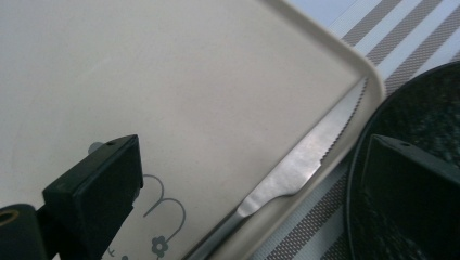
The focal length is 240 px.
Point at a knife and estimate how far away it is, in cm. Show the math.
Location: (297, 166)
Opposite edges: (275, 167), (298, 190)
Apparent span = √((298 - 275)² + (190 - 167)²) = 33 px
True span ≈ 2.1 cm
Depth = focal length × true span / apparent span = 240 × 2.1 / 33 = 15.3 cm
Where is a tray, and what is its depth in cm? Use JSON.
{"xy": [215, 77], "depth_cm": 18.3}
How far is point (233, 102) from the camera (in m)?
0.176
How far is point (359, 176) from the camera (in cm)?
13.5
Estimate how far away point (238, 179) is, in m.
0.160
